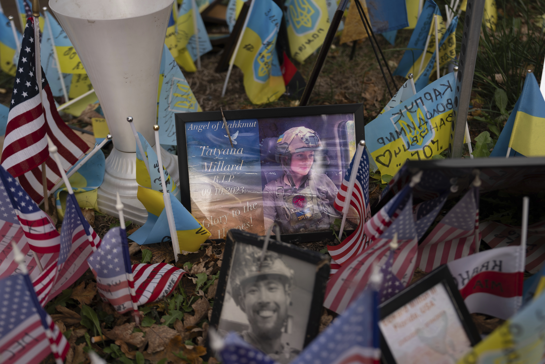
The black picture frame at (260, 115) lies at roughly 0.94 meters from the camera.
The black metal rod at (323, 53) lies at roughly 1.06 meters from the camera.
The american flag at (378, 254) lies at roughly 0.72 meters from the camera.
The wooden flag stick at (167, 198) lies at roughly 0.82 meters from the camera.
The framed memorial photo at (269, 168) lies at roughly 0.93 meters from the camera.
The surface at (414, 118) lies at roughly 0.97 meters from the camera.
